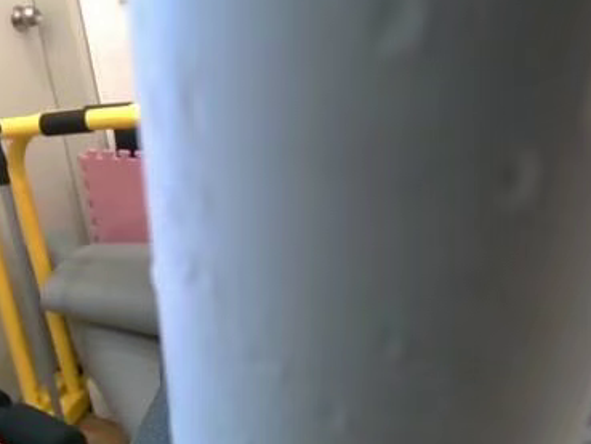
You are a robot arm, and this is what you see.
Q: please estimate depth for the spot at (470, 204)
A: Estimated at 4.6 centimeters.
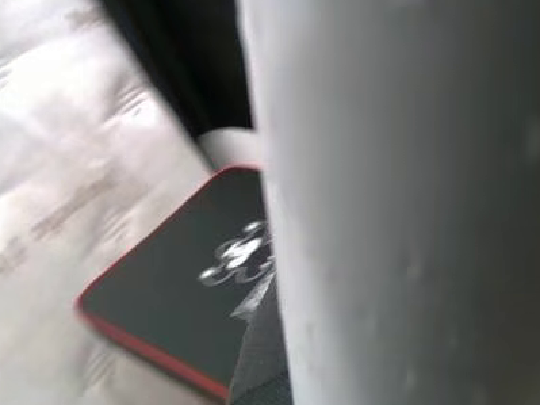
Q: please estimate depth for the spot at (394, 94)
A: Estimated at 6.0 centimeters.
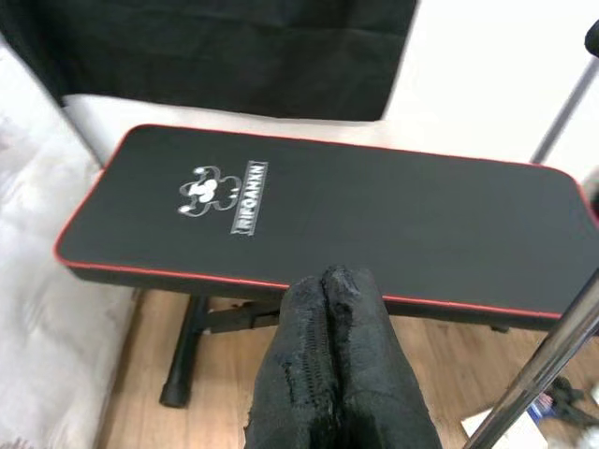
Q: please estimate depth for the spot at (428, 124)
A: Estimated at 81.5 centimeters.
